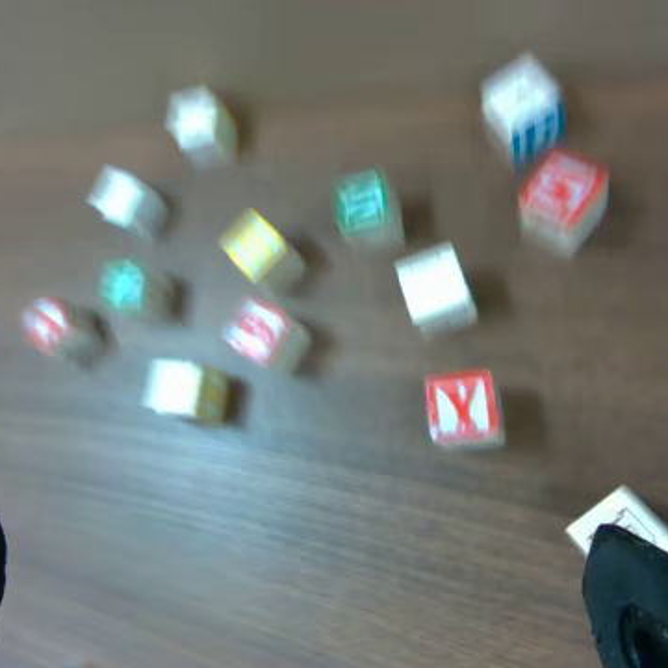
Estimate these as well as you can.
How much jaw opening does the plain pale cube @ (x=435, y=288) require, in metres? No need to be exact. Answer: around 0.03 metres
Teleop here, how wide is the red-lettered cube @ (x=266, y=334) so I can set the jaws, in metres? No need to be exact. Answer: around 0.05 metres
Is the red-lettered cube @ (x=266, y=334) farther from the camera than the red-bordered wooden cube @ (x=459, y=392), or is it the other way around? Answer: the red-lettered cube
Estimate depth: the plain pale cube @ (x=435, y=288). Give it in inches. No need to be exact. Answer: around 12 inches
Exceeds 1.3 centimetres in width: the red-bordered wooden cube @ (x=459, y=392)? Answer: yes
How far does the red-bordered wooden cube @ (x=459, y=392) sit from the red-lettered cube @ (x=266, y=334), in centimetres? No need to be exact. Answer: around 11 centimetres
